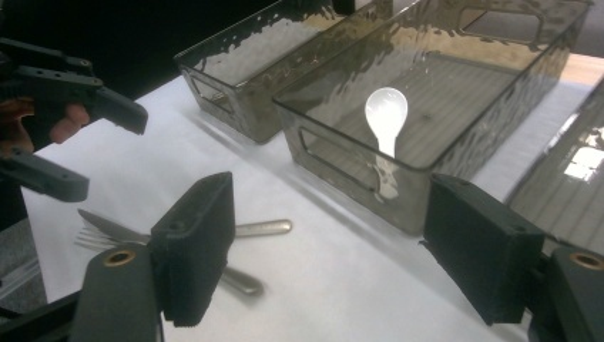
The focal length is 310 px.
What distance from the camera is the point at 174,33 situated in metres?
0.592

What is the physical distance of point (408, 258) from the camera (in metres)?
0.225

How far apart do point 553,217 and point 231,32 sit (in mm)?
408

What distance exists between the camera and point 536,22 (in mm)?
312

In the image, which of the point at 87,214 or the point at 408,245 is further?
the point at 87,214

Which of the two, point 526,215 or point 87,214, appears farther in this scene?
point 87,214

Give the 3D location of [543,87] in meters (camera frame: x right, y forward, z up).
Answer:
(0.226, 0.287, 0.078)

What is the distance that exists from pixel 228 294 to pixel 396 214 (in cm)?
14.0

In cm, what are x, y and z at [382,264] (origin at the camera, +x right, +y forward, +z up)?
(5.9, 22.6, -6.8)

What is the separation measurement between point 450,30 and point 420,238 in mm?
281

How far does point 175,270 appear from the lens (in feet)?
0.214

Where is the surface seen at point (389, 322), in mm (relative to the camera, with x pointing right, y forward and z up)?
(57, 198, -98)

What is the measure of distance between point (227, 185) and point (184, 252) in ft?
0.090

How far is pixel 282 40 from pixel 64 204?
36.8 cm

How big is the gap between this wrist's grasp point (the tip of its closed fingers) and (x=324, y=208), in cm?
16.2

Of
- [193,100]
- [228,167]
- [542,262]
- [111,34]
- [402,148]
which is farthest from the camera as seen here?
[111,34]

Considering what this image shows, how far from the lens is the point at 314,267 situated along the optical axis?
23.6cm

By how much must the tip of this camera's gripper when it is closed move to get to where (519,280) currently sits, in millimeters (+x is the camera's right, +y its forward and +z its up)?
(40, -44, -18)

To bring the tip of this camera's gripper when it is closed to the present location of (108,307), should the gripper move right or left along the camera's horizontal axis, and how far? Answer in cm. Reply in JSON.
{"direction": "left", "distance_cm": 4.0}

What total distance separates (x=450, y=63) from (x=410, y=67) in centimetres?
4.7

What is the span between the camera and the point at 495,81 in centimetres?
34.0

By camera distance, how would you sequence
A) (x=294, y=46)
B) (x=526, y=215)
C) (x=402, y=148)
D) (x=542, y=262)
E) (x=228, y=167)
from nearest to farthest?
(x=542, y=262) → (x=526, y=215) → (x=402, y=148) → (x=228, y=167) → (x=294, y=46)

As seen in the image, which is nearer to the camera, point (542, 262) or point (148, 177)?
point (542, 262)

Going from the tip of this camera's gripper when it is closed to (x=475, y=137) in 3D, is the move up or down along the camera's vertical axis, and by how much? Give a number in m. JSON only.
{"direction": "up", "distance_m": 0.030}

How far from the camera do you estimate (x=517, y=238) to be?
0.213 feet

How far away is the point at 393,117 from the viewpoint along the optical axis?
309 millimetres

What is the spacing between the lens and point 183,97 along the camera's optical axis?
46.8 centimetres
